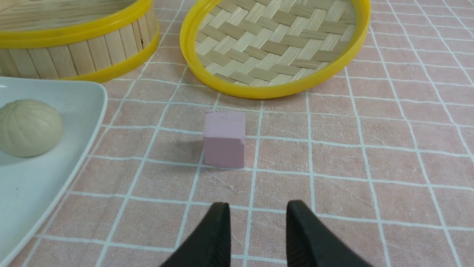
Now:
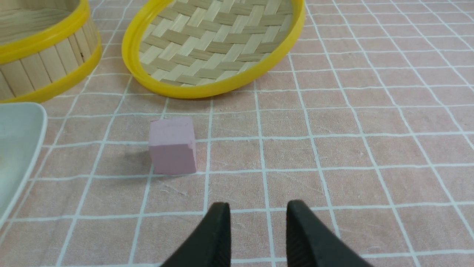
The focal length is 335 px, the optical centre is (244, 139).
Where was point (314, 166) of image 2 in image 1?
[365, 176]
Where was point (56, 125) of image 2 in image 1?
[113, 106]
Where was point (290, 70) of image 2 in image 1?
[344, 76]
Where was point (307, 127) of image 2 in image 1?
[359, 135]
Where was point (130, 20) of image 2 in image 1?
[187, 11]
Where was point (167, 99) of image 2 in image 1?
[219, 93]
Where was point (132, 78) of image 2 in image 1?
[187, 68]
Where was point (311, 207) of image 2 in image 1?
[359, 218]
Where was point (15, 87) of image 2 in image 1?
[79, 66]
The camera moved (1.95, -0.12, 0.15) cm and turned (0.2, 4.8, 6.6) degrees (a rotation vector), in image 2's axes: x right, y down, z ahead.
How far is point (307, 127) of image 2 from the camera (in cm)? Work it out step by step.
Same point in image 1: (359, 135)
Lens distortion: small
Without the rotation = (359, 135) rotated by (-0.2, -4.8, -6.6) degrees = (327, 125)
Parallax in x = 327 − 307 = 20 px
Pixels from centre = 327 − 244 = 83 px
Depth = (focal length × move right − pixels from centre × move ahead) / parallax = (335 × 1.95 − 83 × 0.15) / 20 = (653.25 − 12.45) / 20 = 640.8 / 20 = 32.0 cm
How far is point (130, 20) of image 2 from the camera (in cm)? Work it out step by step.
Same point in image 1: (187, 11)
Lens distortion: small
Without the rotation = (187, 11) rotated by (-0.2, -4.8, -6.6) degrees = (143, 19)
Parallax in x = 143 − 130 = 13 px
Pixels from centre = 143 − 244 = -101 px
Depth = (focal length × move right − pixels from centre × move ahead) / parallax = (335 × 1.95 − (-101) × 0.15) / 13 = (653.25 − (-15.15)) / 13 = 668.4 / 13 = 51.4 cm
